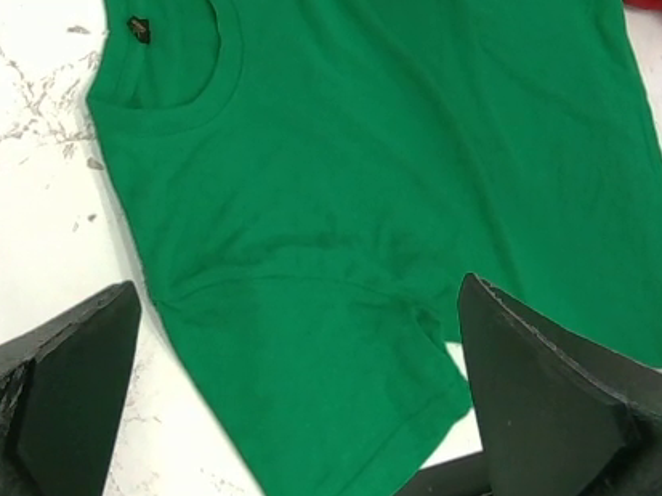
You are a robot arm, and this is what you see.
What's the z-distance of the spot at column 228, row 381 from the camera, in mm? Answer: 374
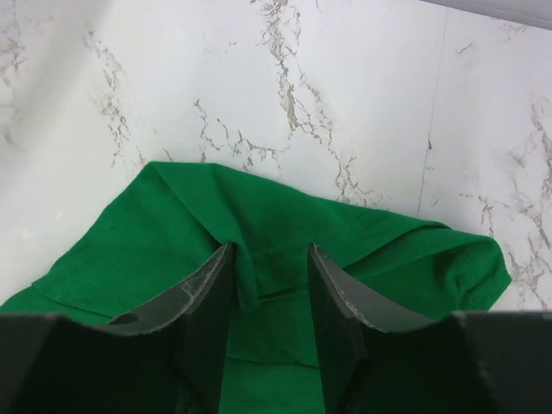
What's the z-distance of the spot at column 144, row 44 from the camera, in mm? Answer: 192
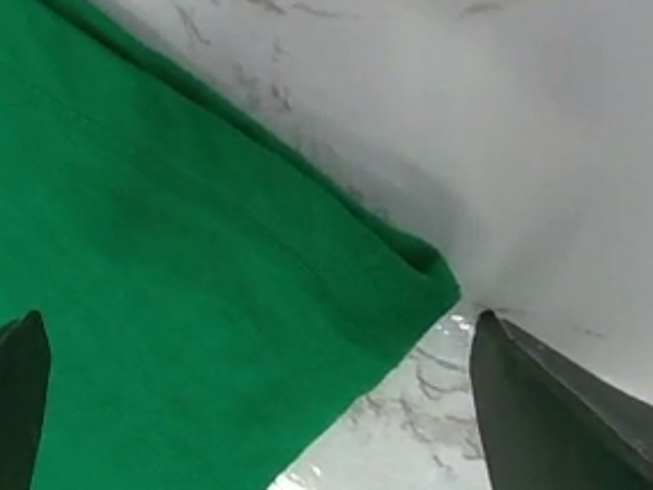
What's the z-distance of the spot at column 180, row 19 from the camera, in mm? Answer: 146
